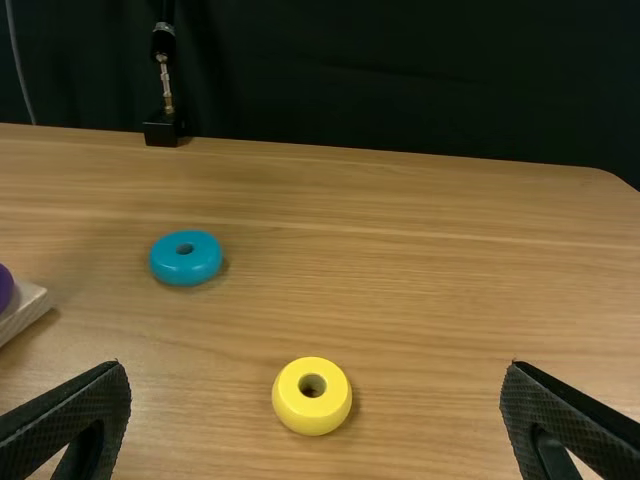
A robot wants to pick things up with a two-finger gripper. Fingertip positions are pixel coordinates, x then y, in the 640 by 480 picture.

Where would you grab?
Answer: [[255, 396], [366, 410]]

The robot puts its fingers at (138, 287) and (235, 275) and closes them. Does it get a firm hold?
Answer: No

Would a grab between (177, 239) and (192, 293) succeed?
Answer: Yes

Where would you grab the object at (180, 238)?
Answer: [[138, 271], [233, 256]]

